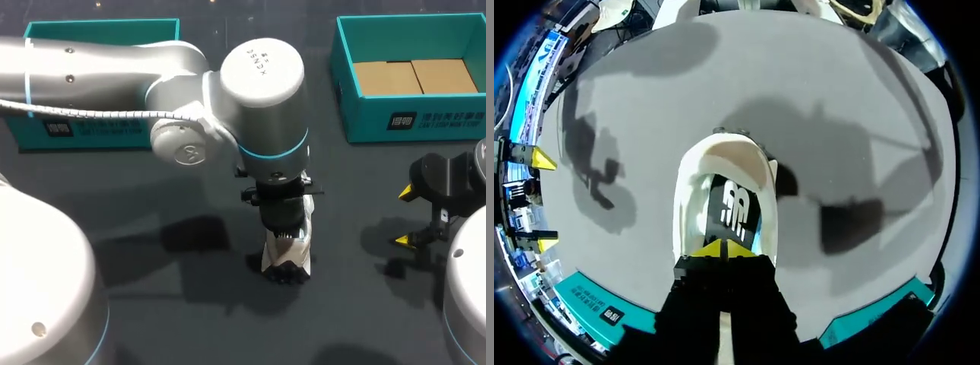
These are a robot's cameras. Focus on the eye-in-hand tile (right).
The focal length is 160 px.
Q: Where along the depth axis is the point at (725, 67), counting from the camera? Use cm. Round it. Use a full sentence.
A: From where the picture was taken, the point at (725, 67) is about 18 centimetres away.
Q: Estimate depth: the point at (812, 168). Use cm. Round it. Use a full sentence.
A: Seen from the camera, the point at (812, 168) lies at a depth of 18 centimetres.
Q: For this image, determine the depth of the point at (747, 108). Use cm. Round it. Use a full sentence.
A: The depth of the point at (747, 108) is 18 centimetres.
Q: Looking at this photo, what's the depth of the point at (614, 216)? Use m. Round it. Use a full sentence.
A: The point at (614, 216) appears at a camera distance of 0.23 metres.
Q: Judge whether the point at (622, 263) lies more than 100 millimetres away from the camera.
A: Yes.
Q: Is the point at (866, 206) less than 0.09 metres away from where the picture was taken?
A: No.
